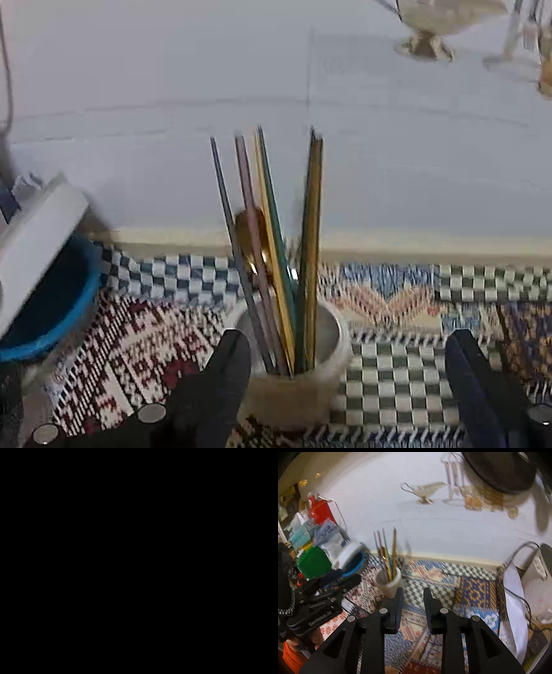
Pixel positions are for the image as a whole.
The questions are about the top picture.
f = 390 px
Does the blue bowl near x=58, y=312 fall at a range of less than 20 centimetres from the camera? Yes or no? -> No.
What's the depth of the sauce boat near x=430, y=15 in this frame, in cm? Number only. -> 27.5
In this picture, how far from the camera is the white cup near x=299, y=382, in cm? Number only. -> 24.3
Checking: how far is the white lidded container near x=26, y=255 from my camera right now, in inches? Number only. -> 10.5
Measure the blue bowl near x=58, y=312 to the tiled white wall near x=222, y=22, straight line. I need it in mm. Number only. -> 317
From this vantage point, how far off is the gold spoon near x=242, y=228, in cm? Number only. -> 28.8
